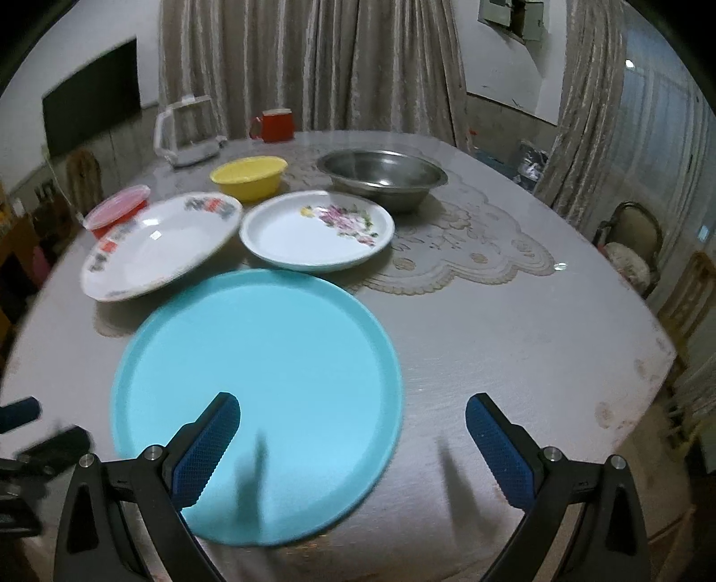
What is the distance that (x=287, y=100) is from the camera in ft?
4.409

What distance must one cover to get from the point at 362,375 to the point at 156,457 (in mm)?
140

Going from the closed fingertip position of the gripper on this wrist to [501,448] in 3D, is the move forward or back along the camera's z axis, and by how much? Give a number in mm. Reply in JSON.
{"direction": "back", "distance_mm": 54}

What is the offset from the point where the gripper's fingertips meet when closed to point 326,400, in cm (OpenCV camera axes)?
(-1.8, 1.9, 3.9)

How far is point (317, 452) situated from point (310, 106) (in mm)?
1952

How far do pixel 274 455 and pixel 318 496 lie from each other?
3.5 centimetres

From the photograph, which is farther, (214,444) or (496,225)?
(496,225)

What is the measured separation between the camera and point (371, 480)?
130 mm

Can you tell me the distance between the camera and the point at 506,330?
233 millimetres

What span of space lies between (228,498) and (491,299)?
0.286 meters

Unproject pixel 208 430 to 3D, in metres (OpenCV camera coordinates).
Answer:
(-0.050, 0.041, 0.080)

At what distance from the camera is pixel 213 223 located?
28.5cm

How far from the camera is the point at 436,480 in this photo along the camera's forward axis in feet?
0.459

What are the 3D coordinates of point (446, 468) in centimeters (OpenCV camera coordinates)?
(5.9, 9.7, 14.5)

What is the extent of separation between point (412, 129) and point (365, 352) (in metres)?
1.890

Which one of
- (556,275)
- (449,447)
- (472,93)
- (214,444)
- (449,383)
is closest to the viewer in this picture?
(214,444)

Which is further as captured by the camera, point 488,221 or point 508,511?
point 488,221

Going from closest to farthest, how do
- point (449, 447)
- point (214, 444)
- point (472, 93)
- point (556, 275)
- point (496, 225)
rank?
point (214, 444)
point (449, 447)
point (556, 275)
point (496, 225)
point (472, 93)

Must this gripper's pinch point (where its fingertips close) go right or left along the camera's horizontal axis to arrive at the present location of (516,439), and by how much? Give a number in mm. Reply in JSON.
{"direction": "right", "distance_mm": 52}

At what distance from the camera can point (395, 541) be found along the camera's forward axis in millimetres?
112

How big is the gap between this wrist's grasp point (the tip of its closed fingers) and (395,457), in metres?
0.061

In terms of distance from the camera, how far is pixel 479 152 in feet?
6.569

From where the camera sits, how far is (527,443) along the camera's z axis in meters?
0.067

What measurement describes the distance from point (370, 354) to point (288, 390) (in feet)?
0.205

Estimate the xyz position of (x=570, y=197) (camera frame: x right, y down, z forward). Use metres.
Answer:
(1.861, -0.984, 1.640)

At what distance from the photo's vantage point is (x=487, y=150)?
2.010 meters

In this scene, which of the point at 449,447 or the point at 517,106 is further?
the point at 517,106
